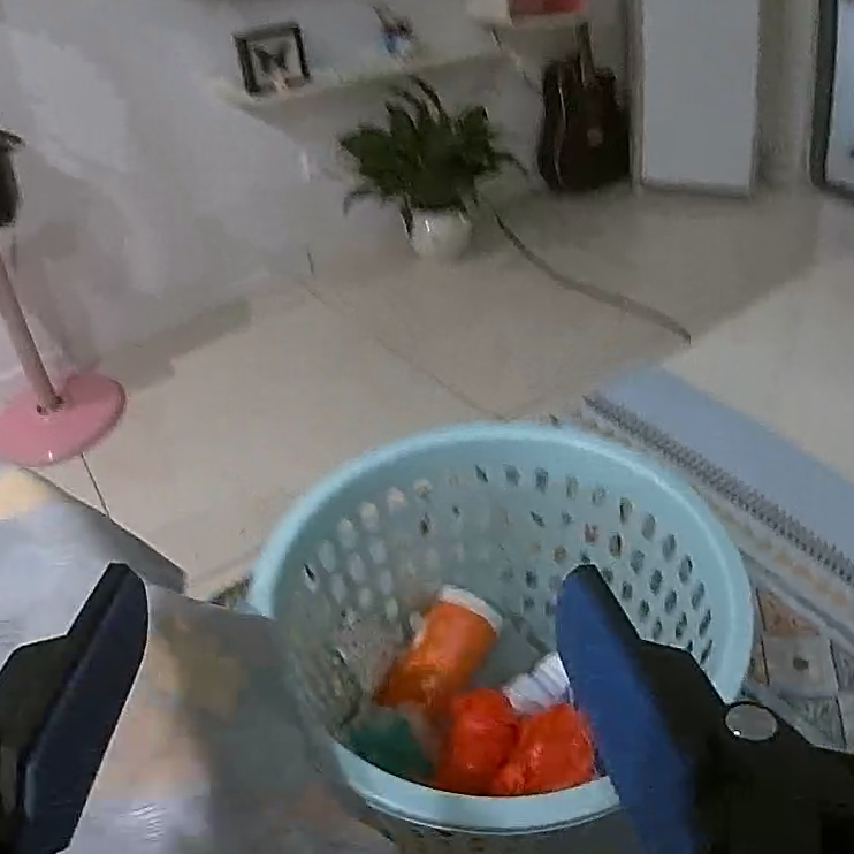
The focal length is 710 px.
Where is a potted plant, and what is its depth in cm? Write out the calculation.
Pixel: (419, 164)
Opposite edges: (351, 130), (476, 194)
Size in the image = sqrt((476 - 351)^2 + (194 - 130)^2) = 140 px
Real size ≈ 39.5 cm
Distance from the camera = focal length * real size / size in the image = 710 * 39.5 / 140 = 200.3 cm
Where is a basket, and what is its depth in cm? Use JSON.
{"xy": [496, 506], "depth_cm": 47.2}
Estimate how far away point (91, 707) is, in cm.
8.8
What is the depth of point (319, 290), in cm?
202.5
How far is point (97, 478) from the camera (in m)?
1.481
